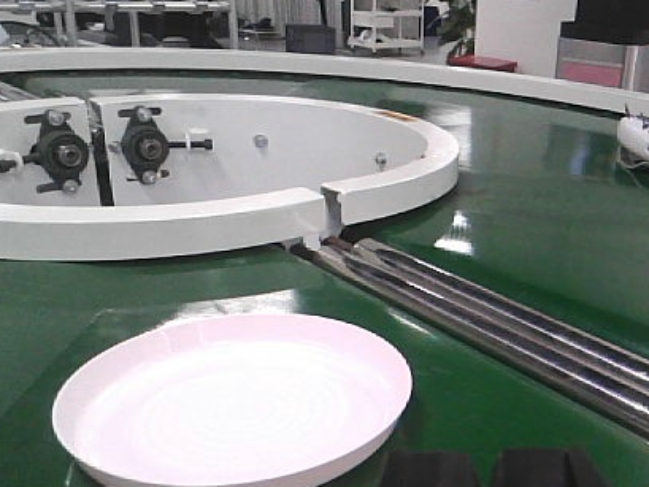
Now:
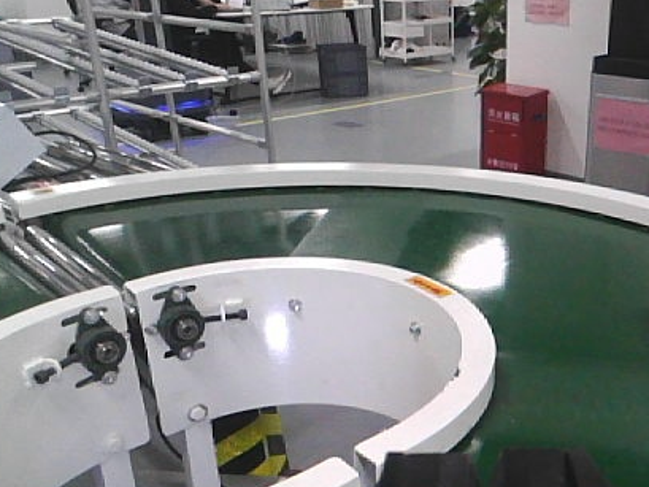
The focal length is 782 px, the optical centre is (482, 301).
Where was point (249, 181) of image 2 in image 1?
[217, 63]
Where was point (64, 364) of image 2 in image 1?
[25, 160]
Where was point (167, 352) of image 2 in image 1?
[129, 177]
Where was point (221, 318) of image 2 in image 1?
[186, 145]
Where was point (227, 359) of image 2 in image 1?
[190, 191]
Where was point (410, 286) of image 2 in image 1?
[377, 116]
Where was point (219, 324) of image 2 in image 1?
[184, 152]
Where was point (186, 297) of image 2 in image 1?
[151, 118]
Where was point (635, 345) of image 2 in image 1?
[594, 169]
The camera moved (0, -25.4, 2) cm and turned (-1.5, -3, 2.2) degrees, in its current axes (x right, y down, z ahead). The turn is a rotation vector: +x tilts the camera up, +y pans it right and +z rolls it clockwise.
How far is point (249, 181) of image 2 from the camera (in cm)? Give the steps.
In image 1: (217, 63)
Lens distortion: small
Without the rotation = (217, 63) rotated by (1.5, 3, -2.2) degrees = (251, 54)
Parallax in y = 54 - 181 = -127 px
Pixels from centre = 54 - 301 = -247 px
Depth = (focal length * move down - pixels from centre * move ahead) / parallax = (782 * (-25.4) - (-247) * 2) / (-127) = (-19862.8 - (-494)) / (-127) = -19368.8 / (-127) = 152.5 cm
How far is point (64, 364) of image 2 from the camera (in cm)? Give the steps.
In image 1: (25, 160)
Lens distortion: small
Without the rotation = (25, 160) rotated by (1.5, 3, -2.2) degrees = (71, 160)
Parallax in y = 160 - 364 = -204 px
Pixels from centre = 160 - 301 = -141 px
Depth = (focal length * move down - pixels from centre * move ahead) / parallax = (782 * (-25.4) - (-141) * 2) / (-204) = (-19862.8 - (-282)) / (-204) = -19580.8 / (-204) = 96.0 cm
